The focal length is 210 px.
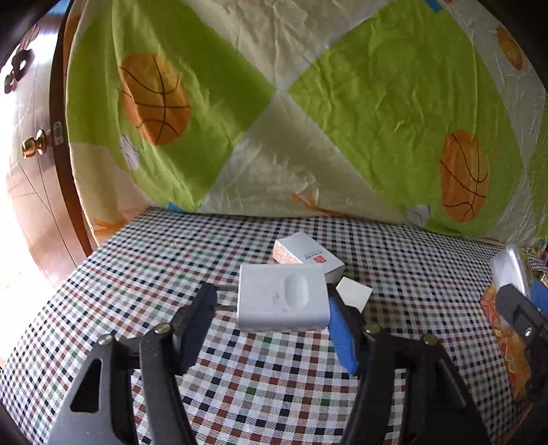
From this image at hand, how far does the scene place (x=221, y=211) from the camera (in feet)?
1.033

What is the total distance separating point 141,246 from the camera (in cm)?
26.4

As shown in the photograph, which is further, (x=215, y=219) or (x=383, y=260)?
(x=215, y=219)

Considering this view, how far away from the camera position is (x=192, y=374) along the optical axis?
0.421 ft

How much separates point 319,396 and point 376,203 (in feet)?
0.952

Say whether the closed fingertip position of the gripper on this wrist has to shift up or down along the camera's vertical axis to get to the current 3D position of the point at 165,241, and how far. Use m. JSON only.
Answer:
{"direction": "up", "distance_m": 0.024}

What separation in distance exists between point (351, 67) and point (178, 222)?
342 millimetres

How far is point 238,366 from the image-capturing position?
0.456 feet

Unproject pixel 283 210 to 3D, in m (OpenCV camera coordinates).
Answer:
(0.025, -0.037, 0.328)

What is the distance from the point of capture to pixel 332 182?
29.8 cm

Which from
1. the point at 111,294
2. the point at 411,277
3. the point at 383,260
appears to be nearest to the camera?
the point at 111,294

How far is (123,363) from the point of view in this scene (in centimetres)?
5.6

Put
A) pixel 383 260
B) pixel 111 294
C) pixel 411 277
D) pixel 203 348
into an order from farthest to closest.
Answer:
pixel 383 260
pixel 411 277
pixel 111 294
pixel 203 348

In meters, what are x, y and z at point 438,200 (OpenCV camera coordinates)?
(0.275, -0.054, 0.252)

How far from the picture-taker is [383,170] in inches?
10.27

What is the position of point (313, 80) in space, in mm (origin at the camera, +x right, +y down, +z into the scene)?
(57, -191, 205)

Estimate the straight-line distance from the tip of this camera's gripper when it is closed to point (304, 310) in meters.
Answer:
0.038

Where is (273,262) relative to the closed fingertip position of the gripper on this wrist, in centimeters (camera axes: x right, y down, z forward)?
(0.7, 0.0, 11.9)

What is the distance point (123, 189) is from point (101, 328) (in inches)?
11.83

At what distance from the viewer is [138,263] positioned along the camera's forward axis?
0.234 meters

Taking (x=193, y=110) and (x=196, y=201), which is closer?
(x=193, y=110)

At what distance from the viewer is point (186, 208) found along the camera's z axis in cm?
32.4

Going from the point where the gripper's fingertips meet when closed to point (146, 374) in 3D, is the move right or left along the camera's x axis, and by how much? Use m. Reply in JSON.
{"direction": "left", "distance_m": 0.037}

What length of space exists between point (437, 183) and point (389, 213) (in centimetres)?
10.1

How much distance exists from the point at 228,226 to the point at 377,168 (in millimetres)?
239

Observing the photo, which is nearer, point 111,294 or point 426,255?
point 111,294

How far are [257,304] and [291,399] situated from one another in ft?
0.291
